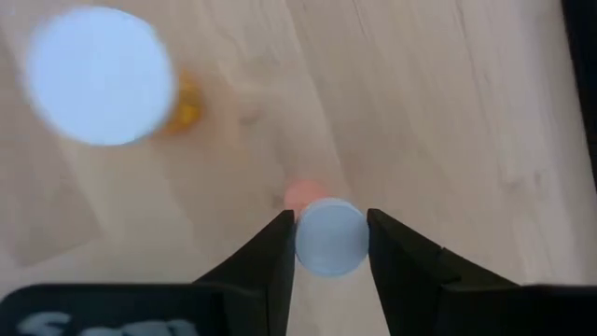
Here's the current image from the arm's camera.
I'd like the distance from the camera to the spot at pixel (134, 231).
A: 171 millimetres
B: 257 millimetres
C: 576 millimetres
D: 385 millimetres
A
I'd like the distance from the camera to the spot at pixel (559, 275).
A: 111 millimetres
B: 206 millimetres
B
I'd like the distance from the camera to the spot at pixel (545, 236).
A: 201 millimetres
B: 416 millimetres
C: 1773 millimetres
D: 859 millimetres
A
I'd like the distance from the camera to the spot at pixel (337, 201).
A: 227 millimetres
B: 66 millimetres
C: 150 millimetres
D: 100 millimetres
D
